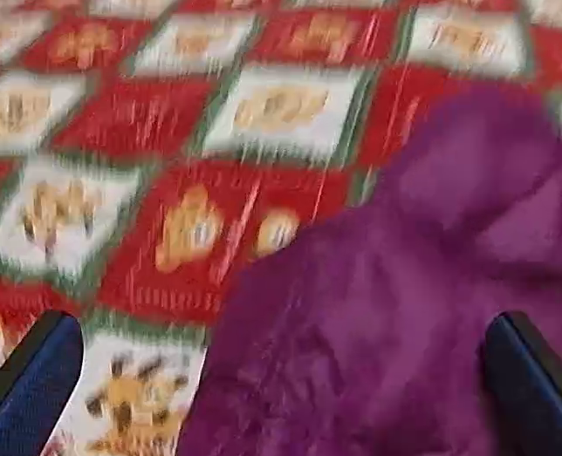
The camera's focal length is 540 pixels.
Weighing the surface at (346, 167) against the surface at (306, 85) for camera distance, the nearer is the surface at (346, 167).
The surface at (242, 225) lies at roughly 0.233 meters from the camera.
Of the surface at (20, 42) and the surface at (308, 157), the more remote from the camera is the surface at (20, 42).
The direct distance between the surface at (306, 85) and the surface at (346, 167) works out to 0.075 meters.
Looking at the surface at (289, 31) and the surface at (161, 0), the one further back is the surface at (161, 0).
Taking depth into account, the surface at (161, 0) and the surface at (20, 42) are 0.129 meters apart.
